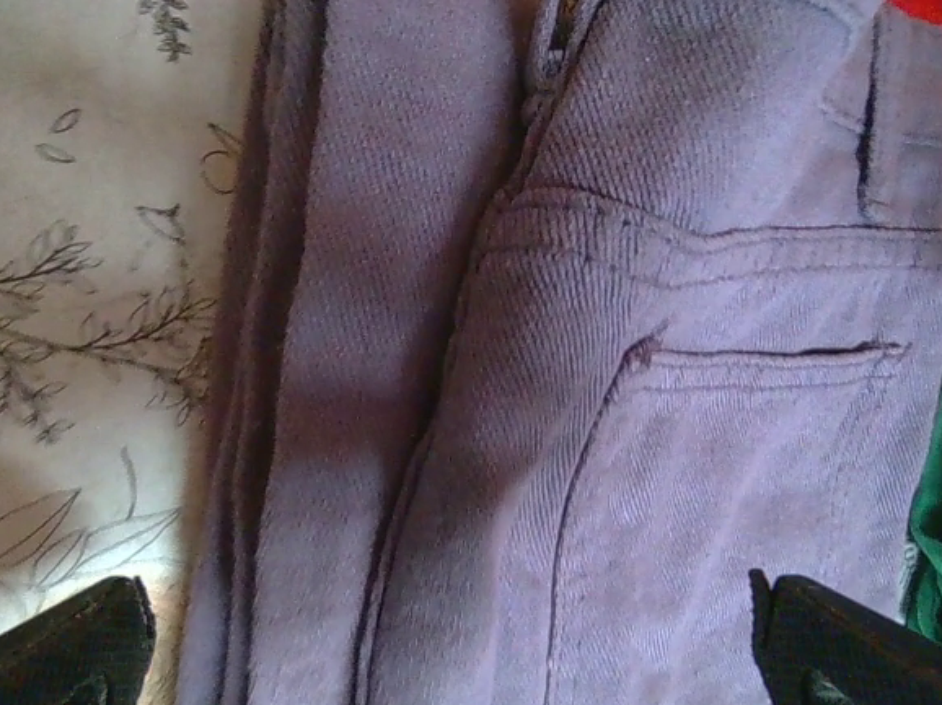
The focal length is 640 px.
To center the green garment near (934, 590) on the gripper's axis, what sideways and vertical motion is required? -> 231 mm to the right / 146 mm down
